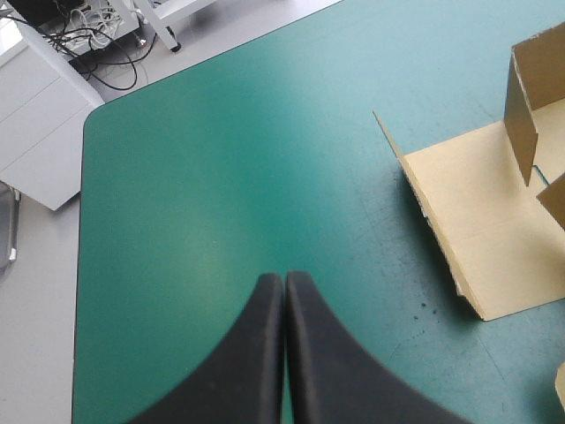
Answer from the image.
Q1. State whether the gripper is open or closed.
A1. The gripper looks closed, with its two dark fingers meeting along a thin line.

Q2. Estimate depth: the spot at pixel 71,180.
A2. 167.1 cm

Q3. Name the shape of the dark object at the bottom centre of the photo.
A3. Long, narrow and tapering upward

Q4. is the camera less than 100 cm away from the spot at 194,176
Write 1 for yes and 0 for no.
A4. 1

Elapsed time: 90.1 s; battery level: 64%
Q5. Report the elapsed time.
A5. 90.1 s

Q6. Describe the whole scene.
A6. A large dark green surface fills most of the view, with tan, cardboard-like pieces standing and lying on its right side. White or grey equipment and a dark cable are visible at the upper left. A blurry dark gripper part points up from the bottom edge.

